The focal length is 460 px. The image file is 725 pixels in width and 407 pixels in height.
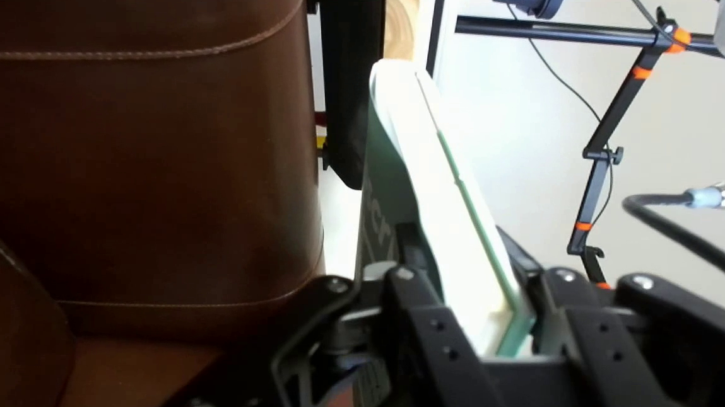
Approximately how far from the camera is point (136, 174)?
294mm

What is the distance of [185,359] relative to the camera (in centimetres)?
49.7

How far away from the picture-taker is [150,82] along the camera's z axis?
239 millimetres

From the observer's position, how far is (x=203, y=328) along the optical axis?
48.1 centimetres

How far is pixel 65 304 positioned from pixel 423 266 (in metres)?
0.418

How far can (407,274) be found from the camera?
12.5cm

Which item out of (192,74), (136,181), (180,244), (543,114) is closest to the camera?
(192,74)

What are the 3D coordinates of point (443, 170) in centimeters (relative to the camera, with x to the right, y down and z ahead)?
(3.0, -1.2, 17.2)

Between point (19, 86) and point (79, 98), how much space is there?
2.7 cm

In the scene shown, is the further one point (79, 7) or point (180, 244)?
point (180, 244)

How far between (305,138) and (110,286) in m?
0.228

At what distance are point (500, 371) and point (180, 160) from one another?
9.74 inches

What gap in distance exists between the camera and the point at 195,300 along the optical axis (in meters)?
0.435

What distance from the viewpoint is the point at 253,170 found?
0.309 m

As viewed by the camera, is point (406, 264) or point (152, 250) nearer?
point (406, 264)

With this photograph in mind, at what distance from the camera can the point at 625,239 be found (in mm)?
1565

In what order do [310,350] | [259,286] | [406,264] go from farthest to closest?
[259,286] → [406,264] → [310,350]

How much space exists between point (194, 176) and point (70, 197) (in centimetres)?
8.8

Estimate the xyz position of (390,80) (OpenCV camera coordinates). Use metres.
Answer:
(0.012, -0.055, 0.205)

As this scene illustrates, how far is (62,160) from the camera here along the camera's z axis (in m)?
0.281

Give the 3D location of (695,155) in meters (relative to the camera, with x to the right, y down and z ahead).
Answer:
(1.129, -0.164, 1.572)

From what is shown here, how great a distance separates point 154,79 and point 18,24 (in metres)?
0.059
